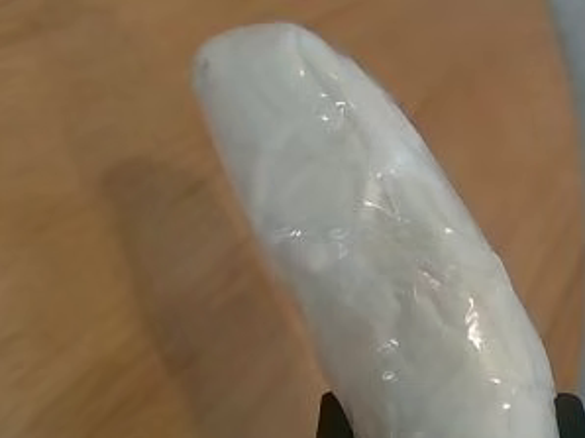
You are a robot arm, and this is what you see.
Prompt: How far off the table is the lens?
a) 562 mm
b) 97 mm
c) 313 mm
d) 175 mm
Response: d

